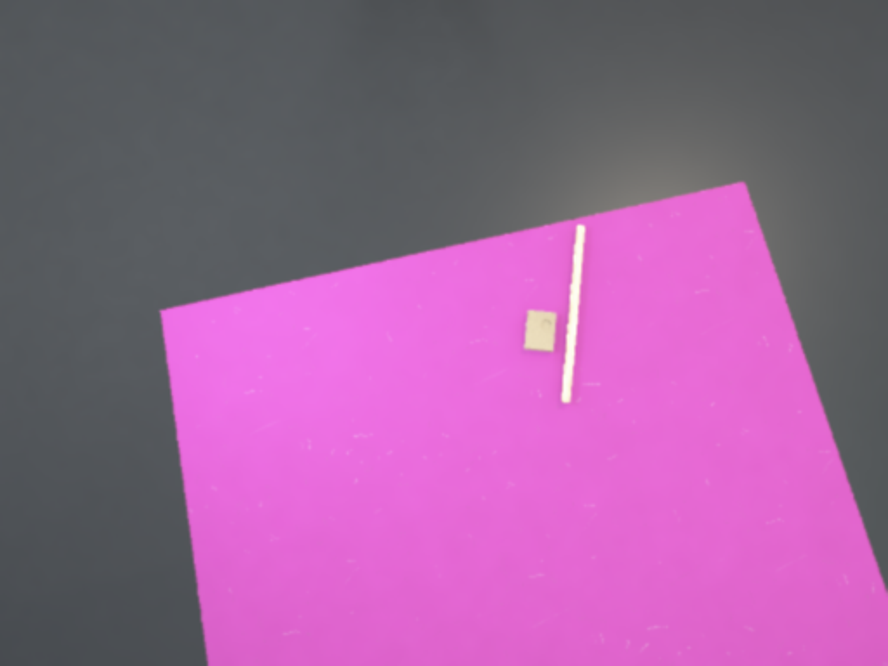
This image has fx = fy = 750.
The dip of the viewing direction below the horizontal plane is 76 deg.
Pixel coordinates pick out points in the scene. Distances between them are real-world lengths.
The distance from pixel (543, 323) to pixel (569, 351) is 6.0 cm.
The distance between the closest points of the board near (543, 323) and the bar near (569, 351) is 2.1 cm.
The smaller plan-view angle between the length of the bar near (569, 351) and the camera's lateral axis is 83 deg.
